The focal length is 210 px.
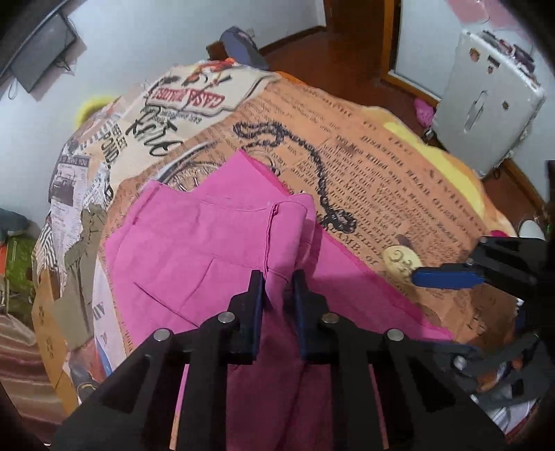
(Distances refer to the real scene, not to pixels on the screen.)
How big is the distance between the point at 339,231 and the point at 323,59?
1.64 metres

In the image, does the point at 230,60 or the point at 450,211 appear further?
the point at 230,60

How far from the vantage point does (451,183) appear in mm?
196

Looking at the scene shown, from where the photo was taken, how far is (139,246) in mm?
149

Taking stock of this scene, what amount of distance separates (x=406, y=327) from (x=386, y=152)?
0.638 ft

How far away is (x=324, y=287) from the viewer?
0.457 ft

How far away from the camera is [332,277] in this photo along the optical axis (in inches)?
5.73

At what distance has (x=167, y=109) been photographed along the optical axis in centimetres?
36.4

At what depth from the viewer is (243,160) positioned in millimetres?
237

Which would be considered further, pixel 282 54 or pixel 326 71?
pixel 282 54

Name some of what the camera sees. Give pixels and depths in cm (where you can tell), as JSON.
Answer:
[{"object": "pink pants", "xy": [194, 250], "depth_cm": 14.5}, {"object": "monitor", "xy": [38, 52]}, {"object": "newspaper-print blanket", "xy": [375, 173], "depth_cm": 21.0}, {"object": "white suitcase", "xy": [486, 104]}]

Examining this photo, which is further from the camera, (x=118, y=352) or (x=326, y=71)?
(x=326, y=71)

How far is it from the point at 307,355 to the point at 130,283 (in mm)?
145

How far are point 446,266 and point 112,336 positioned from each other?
339 millimetres

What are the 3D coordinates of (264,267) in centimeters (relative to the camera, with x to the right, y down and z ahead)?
(-0.8, 2.7, 12.6)

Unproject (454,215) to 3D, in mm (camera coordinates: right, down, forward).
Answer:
(195, -8, 175)

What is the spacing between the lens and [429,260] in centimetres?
15.2

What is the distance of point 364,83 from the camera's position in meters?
1.05
